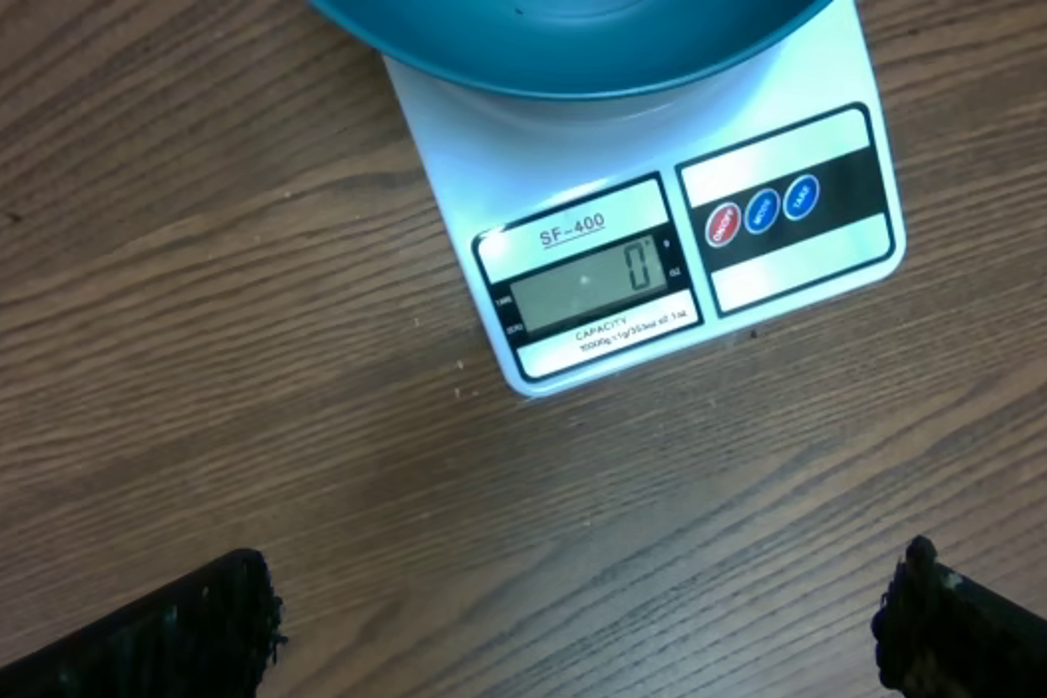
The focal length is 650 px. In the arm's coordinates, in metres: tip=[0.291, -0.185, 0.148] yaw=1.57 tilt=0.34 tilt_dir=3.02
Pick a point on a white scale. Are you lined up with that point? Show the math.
White scale: at (666, 215)
Spot straight below the gripper: (571, 398)
Offset right in the picture ~ 0.032 m
Offset up in the picture ~ 0.068 m
Picture right, in the arm's axes = (cos(yaw), sin(yaw)) = (cos(1.57), sin(1.57)) = (0.001, 1.000)
Picture up, in the arm's axes = (-sin(yaw), cos(yaw)) = (-1.000, 0.001)
Move = offset right * picture right + offset up * picture up = 0.032 * (0.001, 1.000) + 0.068 * (-1.000, 0.001) = (-0.068, 0.032) m
New position = tip + move = (0.291, -0.185) + (-0.068, 0.032) = (0.223, -0.153) m
Distance to move = sqrt((-0.068)**2 + 0.032**2) = 0.075 m
Lined up (within 0.02 m)? 0.075 >= 0.02, so no
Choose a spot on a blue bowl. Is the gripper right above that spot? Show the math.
Blue bowl: at (525, 48)
Spot straight below the gripper: (571, 398)
Offset right in the picture ~ -0.015 m
Offset up in the picture ~ 0.115 m
Picture right, in the arm's axes = (cos(yaw), sin(yaw)) = (cos(1.57), sin(1.57)) = (0.001, 1.000)
Picture up, in the arm's axes = (-sin(yaw), cos(yaw)) = (-1.000, 0.001)
Move = offset right * picture right + offset up * picture up = -0.015 * (0.001, 1.000) + 0.115 * (-1.000, 0.001) = (-0.115, -0.015) m
New position = tip + move = (0.291, -0.185) + (-0.115, -0.015) = (0.176, -0.200) m
Distance to move = sqrt((-0.115)**2 + (-0.015)**2) = 0.116 m
Lined up (within 0.02 m)? 0.116 >= 0.02, so no
